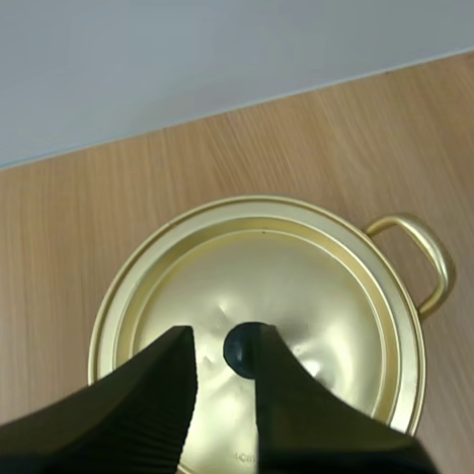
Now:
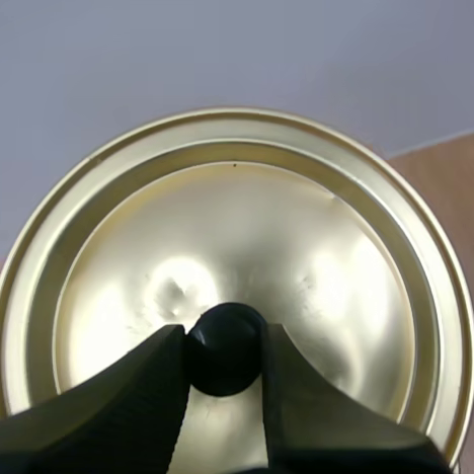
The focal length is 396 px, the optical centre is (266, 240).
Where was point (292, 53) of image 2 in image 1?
out of view
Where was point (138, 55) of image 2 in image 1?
out of view
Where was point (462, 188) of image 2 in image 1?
[447, 109]
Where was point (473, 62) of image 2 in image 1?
out of view
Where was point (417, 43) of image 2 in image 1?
out of view
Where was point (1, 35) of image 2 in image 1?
out of view
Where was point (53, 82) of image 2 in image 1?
out of view
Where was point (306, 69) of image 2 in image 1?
out of view
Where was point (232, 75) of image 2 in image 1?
out of view
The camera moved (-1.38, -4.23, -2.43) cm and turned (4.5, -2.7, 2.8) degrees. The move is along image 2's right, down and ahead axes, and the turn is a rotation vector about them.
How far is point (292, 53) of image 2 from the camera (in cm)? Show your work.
In image 1: out of view, so can't triangulate
Depth ≈ 41.1 cm
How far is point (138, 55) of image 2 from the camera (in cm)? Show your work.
In image 1: out of view, so can't triangulate
Depth ≈ 44.9 cm
